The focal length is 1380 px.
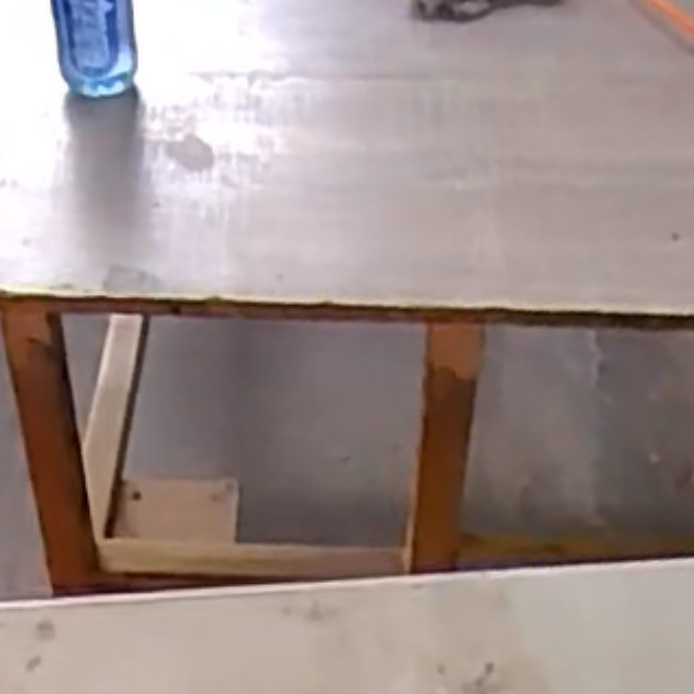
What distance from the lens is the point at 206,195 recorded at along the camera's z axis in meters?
1.045

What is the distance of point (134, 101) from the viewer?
113.6 cm

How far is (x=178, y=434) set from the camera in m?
1.943

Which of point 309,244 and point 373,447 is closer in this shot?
point 309,244

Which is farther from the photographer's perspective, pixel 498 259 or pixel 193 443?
pixel 193 443

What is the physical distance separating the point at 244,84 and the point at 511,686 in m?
0.592

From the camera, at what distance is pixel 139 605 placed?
30.47 inches

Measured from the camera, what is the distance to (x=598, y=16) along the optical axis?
4.080ft

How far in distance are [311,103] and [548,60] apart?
0.216m

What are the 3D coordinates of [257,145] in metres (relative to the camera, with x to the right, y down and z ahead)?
(-0.071, -0.160, 1.082)

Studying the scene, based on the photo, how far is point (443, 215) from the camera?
1.046m

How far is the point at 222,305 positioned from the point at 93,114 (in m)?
0.264

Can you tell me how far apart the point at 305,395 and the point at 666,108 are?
2.662 ft

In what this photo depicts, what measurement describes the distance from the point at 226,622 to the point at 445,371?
39.0 centimetres

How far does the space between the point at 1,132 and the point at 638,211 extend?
0.503 m

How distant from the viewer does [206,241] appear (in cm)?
101.1

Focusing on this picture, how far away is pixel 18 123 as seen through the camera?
1.088 meters

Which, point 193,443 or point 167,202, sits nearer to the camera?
point 167,202

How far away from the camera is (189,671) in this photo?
74.3 centimetres

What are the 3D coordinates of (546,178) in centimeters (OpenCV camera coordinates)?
(15.5, -13.2, 107.3)

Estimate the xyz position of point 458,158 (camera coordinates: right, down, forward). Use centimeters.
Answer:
(8.8, -14.9, 108.5)

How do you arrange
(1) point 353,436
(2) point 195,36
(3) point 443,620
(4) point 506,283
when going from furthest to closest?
(1) point 353,436, (2) point 195,36, (4) point 506,283, (3) point 443,620

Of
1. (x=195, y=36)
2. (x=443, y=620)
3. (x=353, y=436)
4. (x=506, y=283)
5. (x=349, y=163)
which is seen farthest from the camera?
(x=353, y=436)
